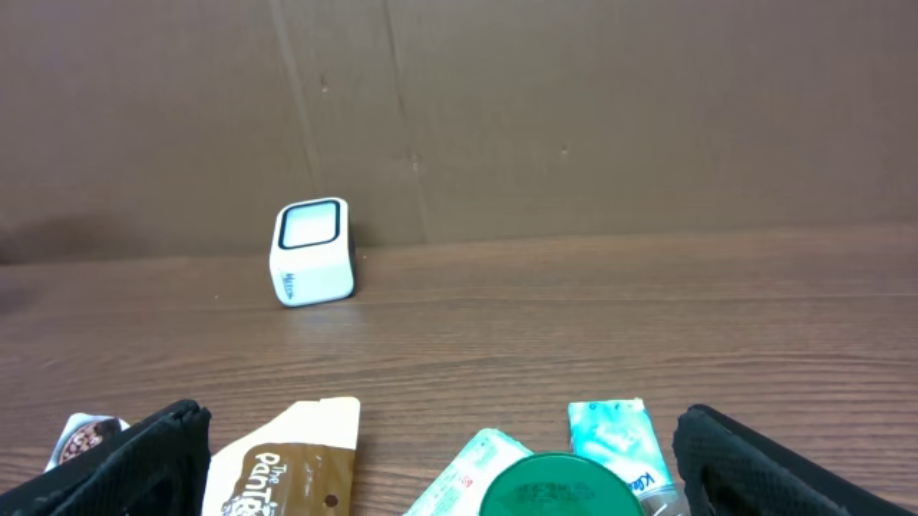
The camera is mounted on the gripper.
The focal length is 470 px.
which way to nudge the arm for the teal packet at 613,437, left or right right
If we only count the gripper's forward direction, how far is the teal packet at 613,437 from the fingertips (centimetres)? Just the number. 13.8
